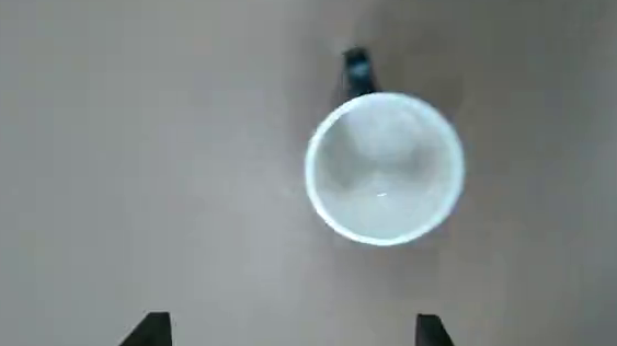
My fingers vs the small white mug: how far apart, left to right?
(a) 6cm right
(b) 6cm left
a
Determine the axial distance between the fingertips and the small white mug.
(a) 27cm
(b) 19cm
b
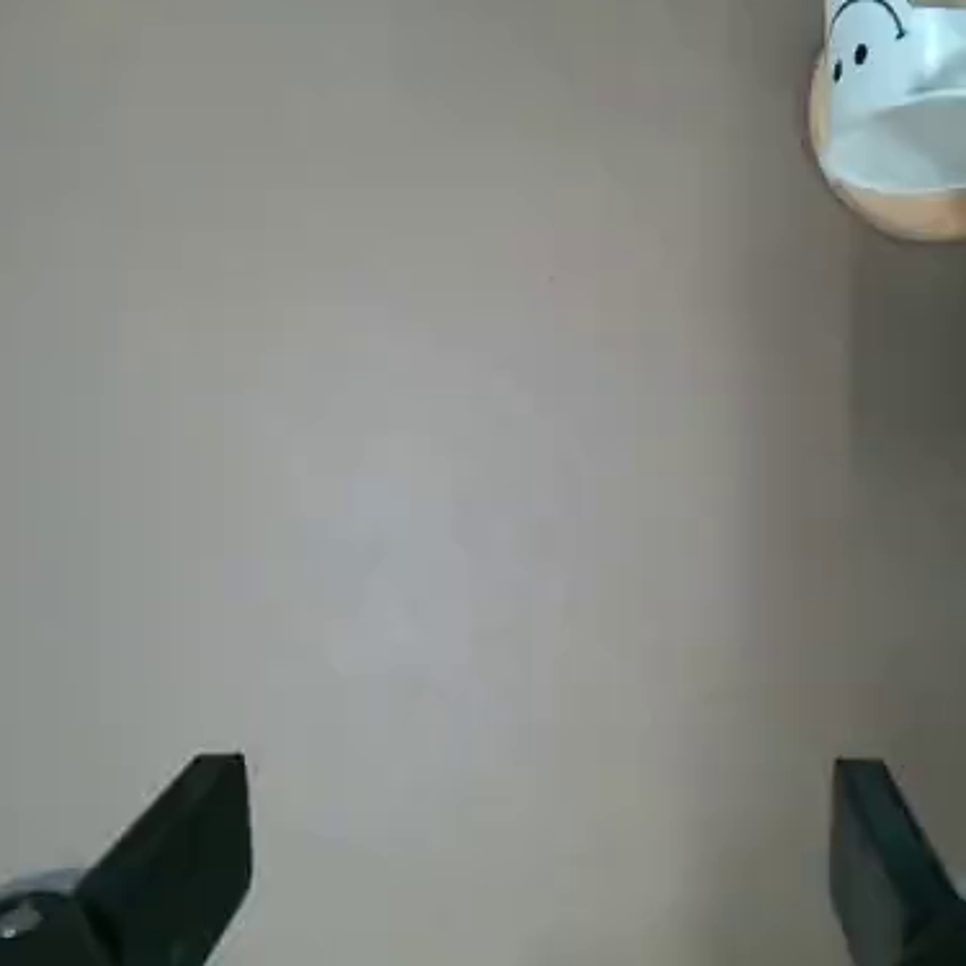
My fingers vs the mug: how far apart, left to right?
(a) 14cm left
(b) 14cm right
b
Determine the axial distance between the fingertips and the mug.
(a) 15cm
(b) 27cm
b
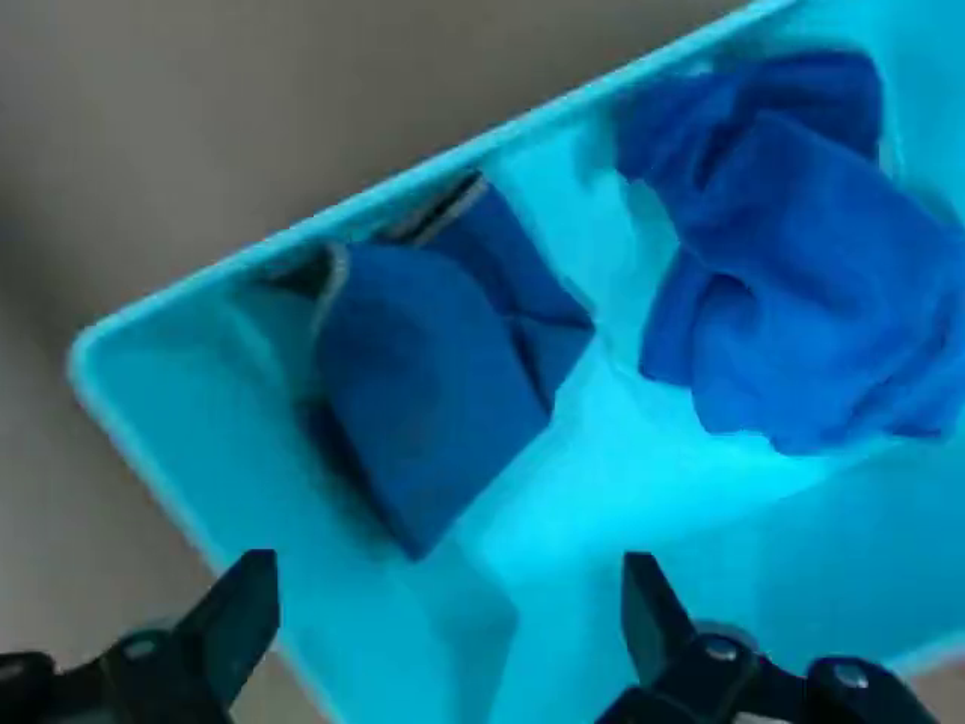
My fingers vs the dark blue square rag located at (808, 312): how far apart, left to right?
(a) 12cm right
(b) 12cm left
a
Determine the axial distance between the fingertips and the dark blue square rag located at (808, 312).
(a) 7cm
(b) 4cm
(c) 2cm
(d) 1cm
a
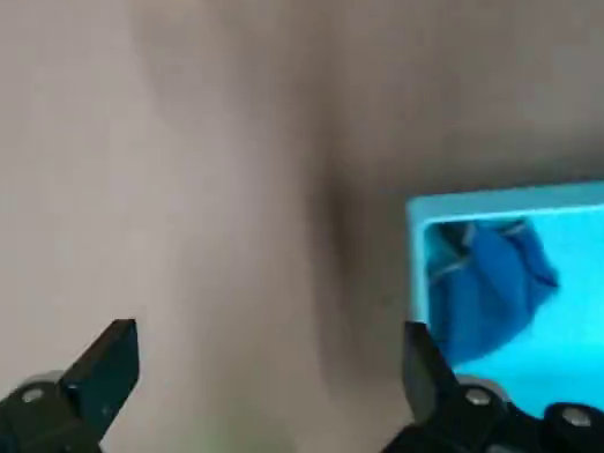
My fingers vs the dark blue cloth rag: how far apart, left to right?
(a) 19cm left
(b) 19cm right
b
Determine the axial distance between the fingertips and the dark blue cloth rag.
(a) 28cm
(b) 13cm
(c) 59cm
a
